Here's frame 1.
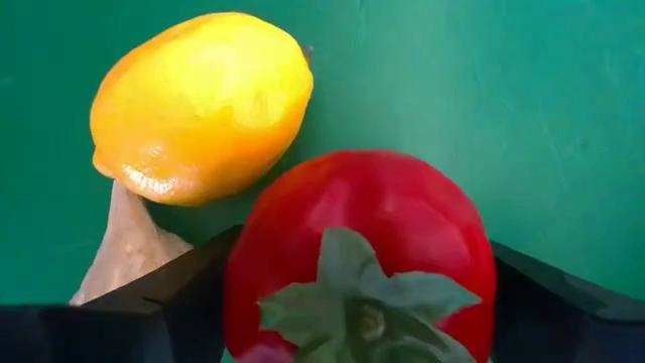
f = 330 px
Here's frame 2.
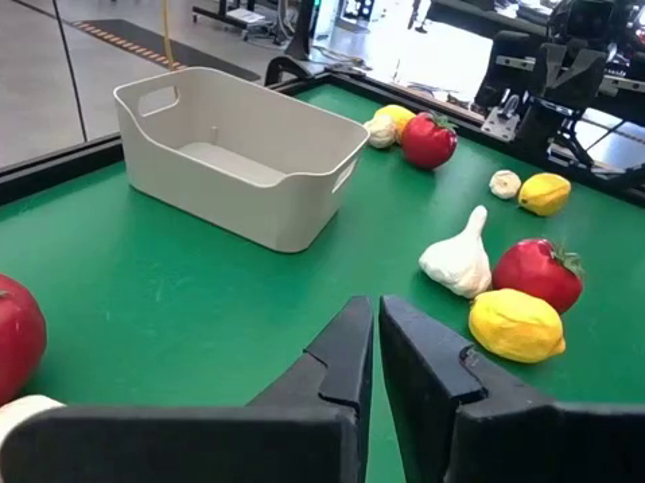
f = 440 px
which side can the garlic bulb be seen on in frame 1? Left
